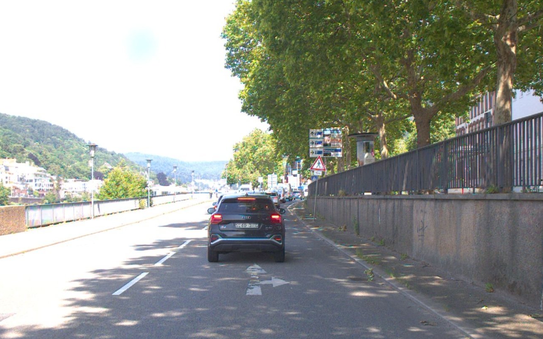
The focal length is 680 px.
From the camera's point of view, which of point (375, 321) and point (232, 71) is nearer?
point (375, 321)

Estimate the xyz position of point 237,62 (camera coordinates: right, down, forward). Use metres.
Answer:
(-2.12, -6.31, 42.05)

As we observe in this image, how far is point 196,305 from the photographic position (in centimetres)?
917

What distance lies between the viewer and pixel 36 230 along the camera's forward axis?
28.6 metres

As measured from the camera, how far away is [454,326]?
304 inches

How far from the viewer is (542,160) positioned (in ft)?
29.2

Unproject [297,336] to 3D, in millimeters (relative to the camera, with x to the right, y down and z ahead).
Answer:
(278, 1704, 7204)

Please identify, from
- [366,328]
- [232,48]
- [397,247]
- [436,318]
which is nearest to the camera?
[366,328]

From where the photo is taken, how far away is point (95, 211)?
1655 inches

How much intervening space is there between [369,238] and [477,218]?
9.53m

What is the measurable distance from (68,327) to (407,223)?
32.8ft

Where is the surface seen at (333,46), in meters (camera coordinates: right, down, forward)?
(2.39, -4.52, 26.36)

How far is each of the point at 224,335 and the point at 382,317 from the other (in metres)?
2.11

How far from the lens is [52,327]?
25.3 ft

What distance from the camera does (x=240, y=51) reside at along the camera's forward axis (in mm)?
42893

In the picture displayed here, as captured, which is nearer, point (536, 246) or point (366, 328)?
point (366, 328)

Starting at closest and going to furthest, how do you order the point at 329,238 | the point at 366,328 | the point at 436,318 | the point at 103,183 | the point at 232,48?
the point at 366,328, the point at 436,318, the point at 329,238, the point at 232,48, the point at 103,183

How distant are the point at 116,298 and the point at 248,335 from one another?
321cm

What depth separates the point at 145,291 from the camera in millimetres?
10512

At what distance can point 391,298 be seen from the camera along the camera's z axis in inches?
390

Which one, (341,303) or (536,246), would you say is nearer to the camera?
(536,246)

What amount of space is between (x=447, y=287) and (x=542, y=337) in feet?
11.8

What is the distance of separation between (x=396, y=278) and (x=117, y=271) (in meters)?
5.53
